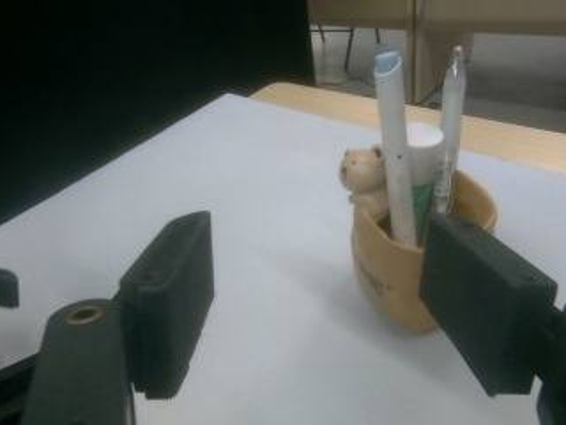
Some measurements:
Q: Nearer to camera: pixel <13, 262>, or pixel <441, 222>?
A: Pixel <441, 222>.
Q: Can you estimate how far the cup @ <390, 271> is from pixel <66, 301>?
A: Approximately 0.263 m.
Q: Not the pixel distance, the real one: how far is the white tube @ <423, 154> from pixel <227, 381>?
A: Approximately 0.177 m.
Q: What distance separates the white tube @ <423, 154> from the camera?
A: Approximately 0.202 m.
Q: Tell me the distance between pixel <87, 222> and the white pen @ <391, 140>.
A: Approximately 0.329 m.
Q: What is the Euclidean distance between pixel <13, 262> and pixel <48, 69>?
A: Approximately 0.736 m.
